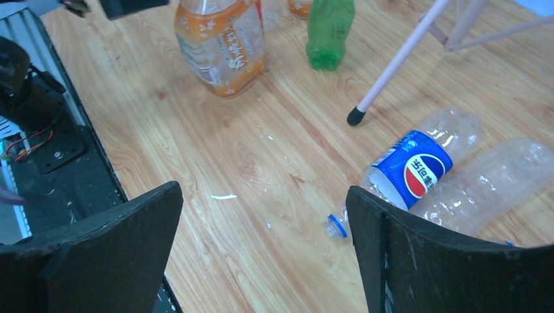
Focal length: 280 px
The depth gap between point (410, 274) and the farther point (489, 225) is ten inches.
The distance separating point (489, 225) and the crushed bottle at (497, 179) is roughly three inches.
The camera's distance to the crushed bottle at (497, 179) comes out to twelve inches.
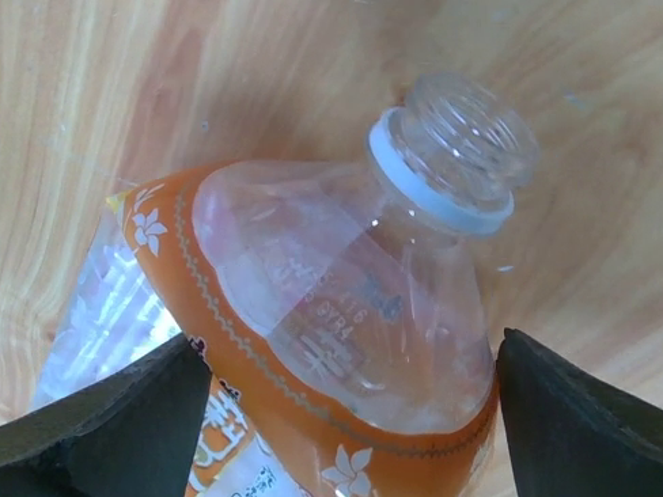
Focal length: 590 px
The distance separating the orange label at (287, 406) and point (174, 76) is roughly four inches.
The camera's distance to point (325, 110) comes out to six inches.
